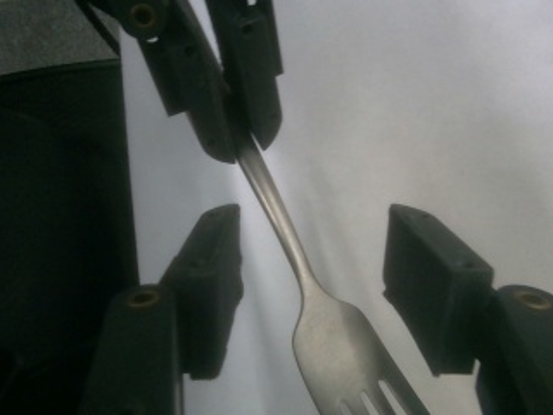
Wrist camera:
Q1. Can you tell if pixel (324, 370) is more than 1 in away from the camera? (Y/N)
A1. Y

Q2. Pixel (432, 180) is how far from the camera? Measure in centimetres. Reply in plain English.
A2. From where the picture was taken, pixel (432, 180) is about 16.2 cm away.

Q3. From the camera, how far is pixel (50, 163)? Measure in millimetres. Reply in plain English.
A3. Along the camera's viewing axis, pixel (50, 163) is 215 mm out.

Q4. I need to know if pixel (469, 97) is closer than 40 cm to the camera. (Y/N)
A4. Y

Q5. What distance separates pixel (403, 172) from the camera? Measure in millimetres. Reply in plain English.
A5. Pixel (403, 172) appears at a camera distance of 164 mm.

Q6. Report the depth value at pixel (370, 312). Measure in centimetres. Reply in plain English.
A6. In this image, the depth of pixel (370, 312) is roughly 14.6 cm.

